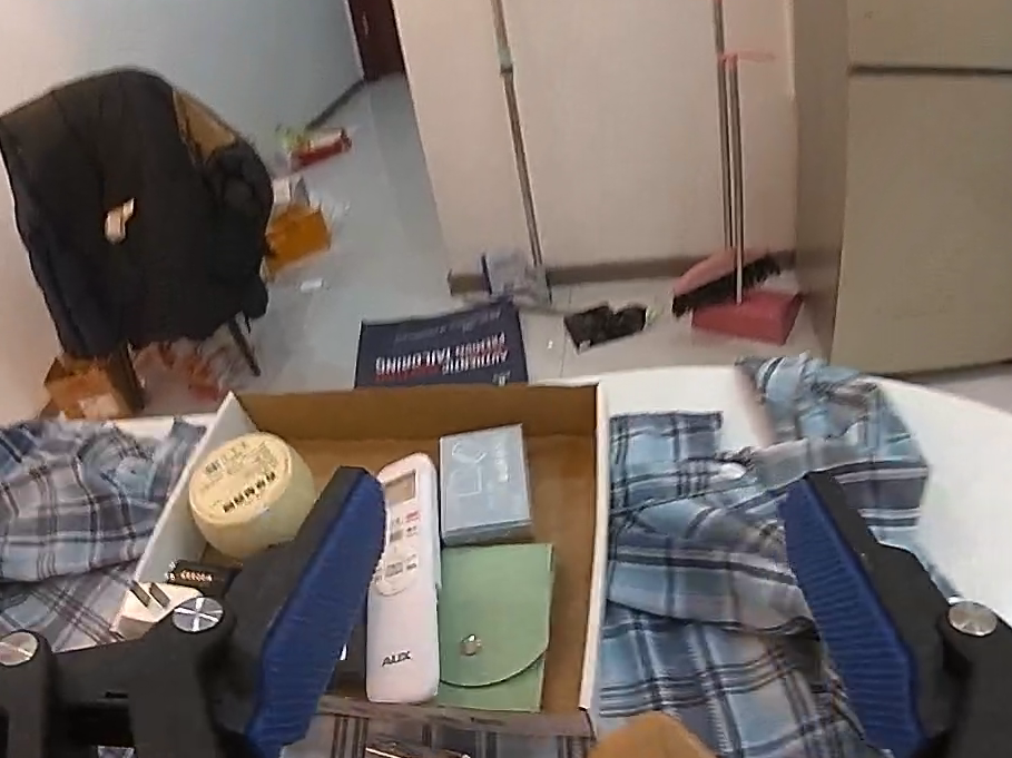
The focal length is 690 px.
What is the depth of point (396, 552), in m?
0.316
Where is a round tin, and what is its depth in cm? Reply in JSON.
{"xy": [248, 492], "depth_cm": 31.9}
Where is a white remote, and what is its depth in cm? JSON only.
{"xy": [404, 587], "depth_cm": 29.7}
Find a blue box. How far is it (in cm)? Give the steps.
Pixel: (484, 486)
Opposite edges: (440, 488), (528, 482)
Span in the image = √((528 - 440)² + (488 - 482)²) = 88 px
Actual span ≈ 4.6 cm
Distance from the camera = focal length · actual span / span in the image = 690 · 4.6 / 88 = 36.1 cm
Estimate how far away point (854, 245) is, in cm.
125.2
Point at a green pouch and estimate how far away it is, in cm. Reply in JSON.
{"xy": [495, 628], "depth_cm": 28.9}
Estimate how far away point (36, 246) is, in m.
1.200
